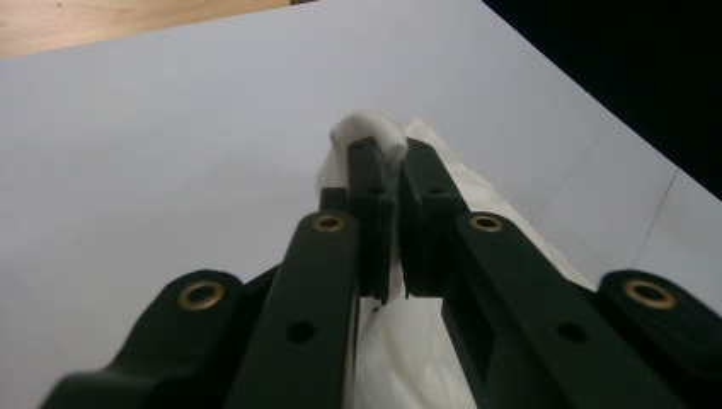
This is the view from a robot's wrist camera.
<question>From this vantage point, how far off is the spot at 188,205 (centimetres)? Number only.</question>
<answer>21.7</answer>
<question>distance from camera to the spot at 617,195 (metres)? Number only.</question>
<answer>0.378</answer>
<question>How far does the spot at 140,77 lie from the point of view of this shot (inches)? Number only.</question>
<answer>9.9</answer>
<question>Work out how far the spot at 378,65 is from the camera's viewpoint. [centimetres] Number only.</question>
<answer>35.3</answer>
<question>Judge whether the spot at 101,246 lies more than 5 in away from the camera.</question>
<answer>yep</answer>
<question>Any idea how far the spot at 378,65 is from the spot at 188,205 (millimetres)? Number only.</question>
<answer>224</answer>
